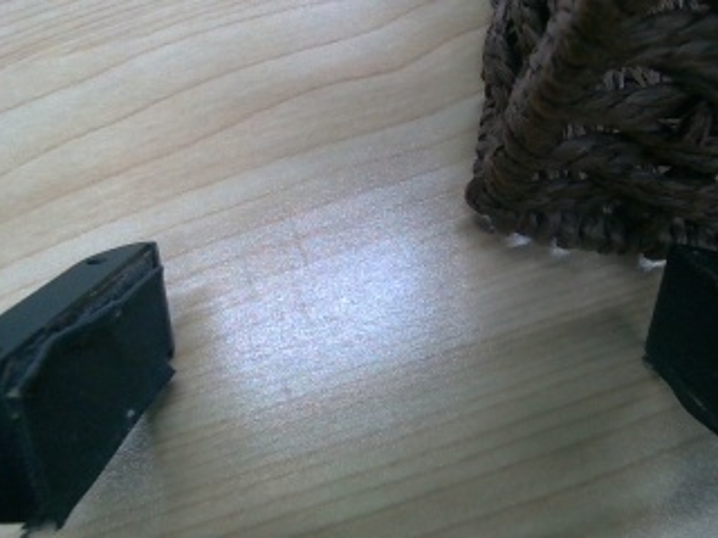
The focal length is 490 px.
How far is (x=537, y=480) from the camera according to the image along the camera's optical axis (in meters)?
0.087

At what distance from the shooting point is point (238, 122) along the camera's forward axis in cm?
11.6

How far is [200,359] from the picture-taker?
0.096 meters

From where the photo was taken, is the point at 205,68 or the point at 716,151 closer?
the point at 716,151

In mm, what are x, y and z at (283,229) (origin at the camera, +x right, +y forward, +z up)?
(-16, 106, 8)

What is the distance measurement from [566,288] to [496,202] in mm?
28

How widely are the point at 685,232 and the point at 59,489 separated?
0.104 meters

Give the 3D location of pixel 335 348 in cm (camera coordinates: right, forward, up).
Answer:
(-0.5, 9.6, -1.6)

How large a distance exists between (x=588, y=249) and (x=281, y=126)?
7.4 centimetres

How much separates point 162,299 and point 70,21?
92mm

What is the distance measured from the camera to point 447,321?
9.8cm

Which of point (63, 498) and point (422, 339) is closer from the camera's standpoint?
point (63, 498)

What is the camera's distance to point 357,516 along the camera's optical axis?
86mm

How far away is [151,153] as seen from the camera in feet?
0.371

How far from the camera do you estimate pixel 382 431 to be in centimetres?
9.1

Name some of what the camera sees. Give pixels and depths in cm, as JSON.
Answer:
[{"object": "basket", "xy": [676, 124], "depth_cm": 6.3}]

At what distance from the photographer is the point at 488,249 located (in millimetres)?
103
